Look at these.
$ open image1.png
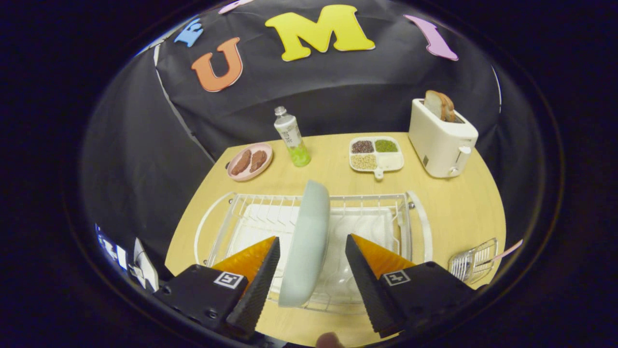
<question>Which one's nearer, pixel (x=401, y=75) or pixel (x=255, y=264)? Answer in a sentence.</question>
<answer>Comparing pixel (x=401, y=75) with pixel (x=255, y=264), the nearer to the camera is pixel (x=255, y=264).</answer>
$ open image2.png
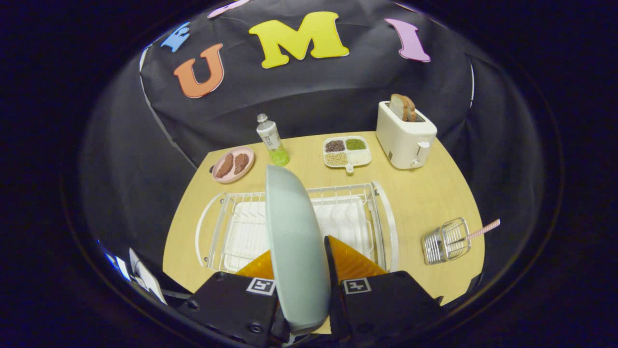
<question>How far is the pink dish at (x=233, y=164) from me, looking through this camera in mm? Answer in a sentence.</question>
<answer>The picture puts the pink dish at (x=233, y=164) at a depth of 619 millimeters.</answer>
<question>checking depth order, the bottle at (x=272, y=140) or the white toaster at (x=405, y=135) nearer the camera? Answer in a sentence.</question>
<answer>Of the white toaster at (x=405, y=135) and the bottle at (x=272, y=140), the one nearer the lens is the white toaster.</answer>
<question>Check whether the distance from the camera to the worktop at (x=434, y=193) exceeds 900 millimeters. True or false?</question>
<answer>false</answer>
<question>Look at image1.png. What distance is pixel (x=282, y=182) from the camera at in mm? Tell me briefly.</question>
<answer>Measured from the camera, pixel (x=282, y=182) is 485 millimeters away.</answer>
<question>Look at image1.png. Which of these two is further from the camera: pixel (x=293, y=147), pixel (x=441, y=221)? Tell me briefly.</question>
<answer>For pixel (x=293, y=147) versus pixel (x=441, y=221), the deeper object is pixel (x=293, y=147).</answer>
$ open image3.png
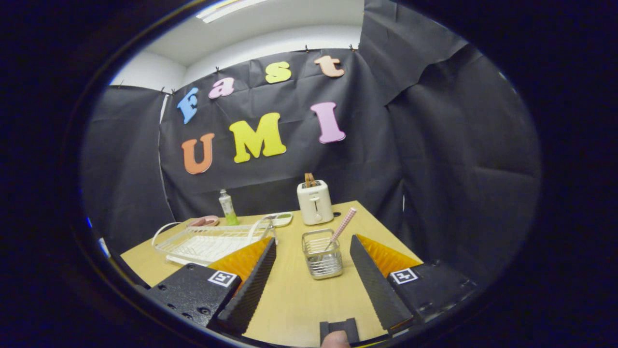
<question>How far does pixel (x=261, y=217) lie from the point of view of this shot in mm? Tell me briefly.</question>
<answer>Pixel (x=261, y=217) sits 791 millimeters from the camera.</answer>
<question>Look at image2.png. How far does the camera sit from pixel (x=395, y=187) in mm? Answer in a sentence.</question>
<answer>Seen from the camera, pixel (x=395, y=187) lies at a depth of 432 millimeters.</answer>
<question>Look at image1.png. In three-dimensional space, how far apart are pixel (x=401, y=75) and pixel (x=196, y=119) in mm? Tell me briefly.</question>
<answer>The distance separating pixel (x=401, y=75) and pixel (x=196, y=119) is roughly 1057 millimeters.</answer>
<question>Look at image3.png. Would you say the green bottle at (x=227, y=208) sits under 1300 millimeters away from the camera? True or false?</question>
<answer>true</answer>
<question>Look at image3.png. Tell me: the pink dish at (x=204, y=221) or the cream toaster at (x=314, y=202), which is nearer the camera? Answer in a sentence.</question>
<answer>Between the pink dish at (x=204, y=221) and the cream toaster at (x=314, y=202), the one closer to the camera is the cream toaster.</answer>
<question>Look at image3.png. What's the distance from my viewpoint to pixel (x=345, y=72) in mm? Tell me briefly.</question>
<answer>Pixel (x=345, y=72) lies at roughly 826 millimeters from the camera.</answer>
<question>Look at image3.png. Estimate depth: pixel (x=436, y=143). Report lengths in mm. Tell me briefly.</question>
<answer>The z-distance from the camera to pixel (x=436, y=143) is 523 millimeters.</answer>
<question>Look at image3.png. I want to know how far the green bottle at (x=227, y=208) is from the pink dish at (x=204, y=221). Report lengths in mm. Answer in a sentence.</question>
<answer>The vector from the green bottle at (x=227, y=208) to the pink dish at (x=204, y=221) has a length of 271 millimeters.</answer>
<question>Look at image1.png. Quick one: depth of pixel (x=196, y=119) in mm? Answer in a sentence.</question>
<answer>From where the picture was taken, pixel (x=196, y=119) is about 664 millimeters away.</answer>
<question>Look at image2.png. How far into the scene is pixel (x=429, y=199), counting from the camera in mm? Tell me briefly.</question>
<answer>Measured from the camera, pixel (x=429, y=199) is 374 millimeters away.</answer>
